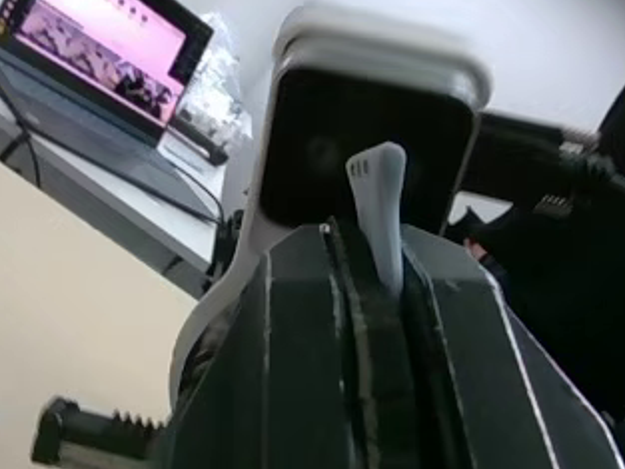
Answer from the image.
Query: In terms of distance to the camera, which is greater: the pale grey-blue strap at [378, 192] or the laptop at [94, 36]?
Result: the laptop
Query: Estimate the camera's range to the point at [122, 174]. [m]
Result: 1.132m
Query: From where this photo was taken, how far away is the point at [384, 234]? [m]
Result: 0.079m
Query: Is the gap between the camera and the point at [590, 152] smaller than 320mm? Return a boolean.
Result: true
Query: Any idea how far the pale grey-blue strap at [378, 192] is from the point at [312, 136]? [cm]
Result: 8.2cm
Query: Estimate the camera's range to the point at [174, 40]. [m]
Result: 1.458m
